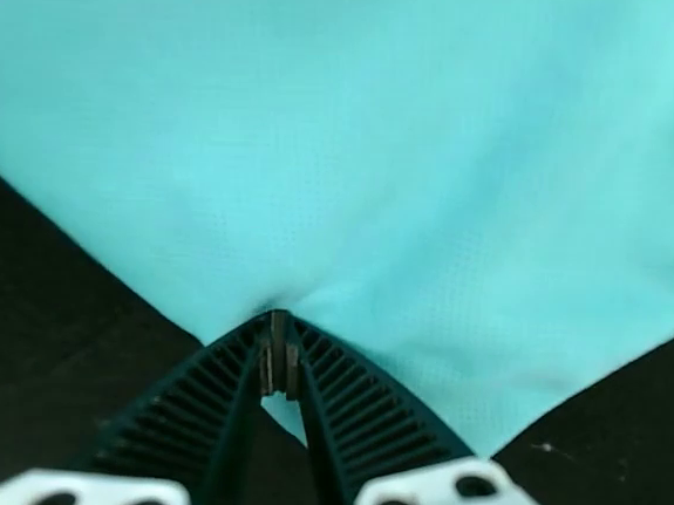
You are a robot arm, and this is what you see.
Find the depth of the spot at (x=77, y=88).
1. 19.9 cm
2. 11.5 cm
2.
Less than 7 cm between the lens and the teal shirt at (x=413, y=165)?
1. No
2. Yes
1.
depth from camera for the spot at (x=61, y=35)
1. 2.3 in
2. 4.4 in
2.
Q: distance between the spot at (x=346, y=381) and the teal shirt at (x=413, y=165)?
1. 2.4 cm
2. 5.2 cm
2.
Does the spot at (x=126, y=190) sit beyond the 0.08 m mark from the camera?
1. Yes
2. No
1.
